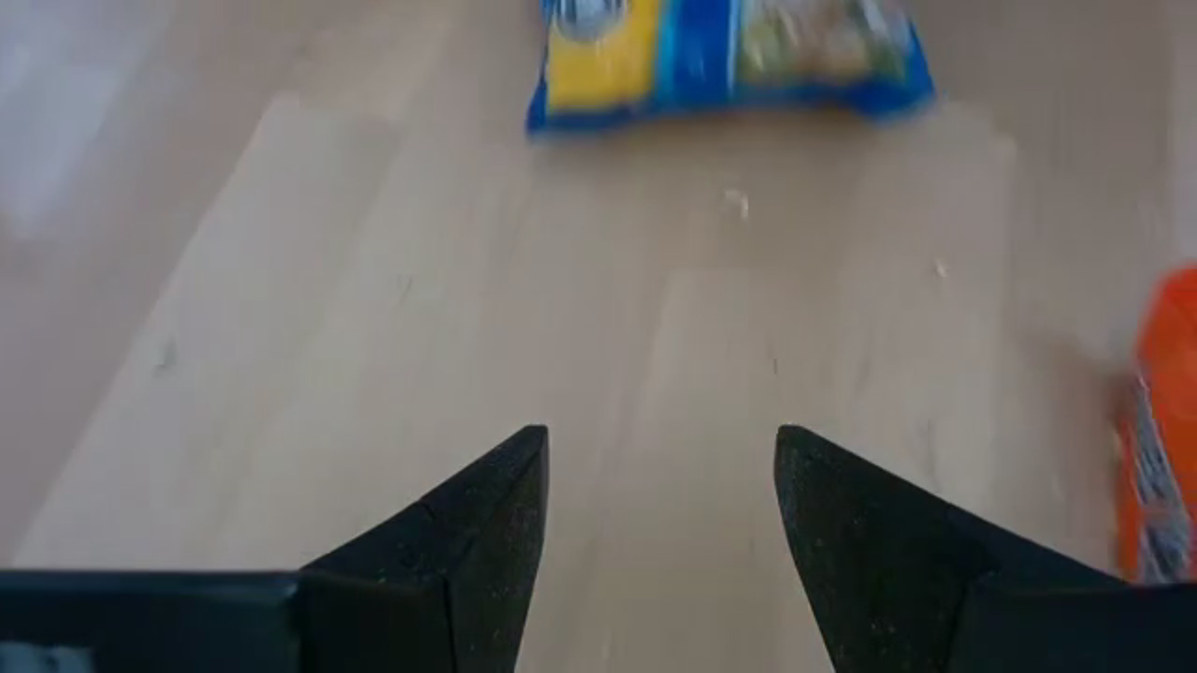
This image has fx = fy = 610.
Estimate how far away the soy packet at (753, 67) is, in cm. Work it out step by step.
Actual span ~ 11.9 cm
Edges: (541, 67), (926, 67)
Apparent span = 926 - 541 = 385 px
Distance = focal length * actual span / apparent span = 610 * 11.9 / 385 = 18.9 cm
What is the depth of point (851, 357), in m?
0.169
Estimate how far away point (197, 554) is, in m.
0.152
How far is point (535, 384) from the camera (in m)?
0.167
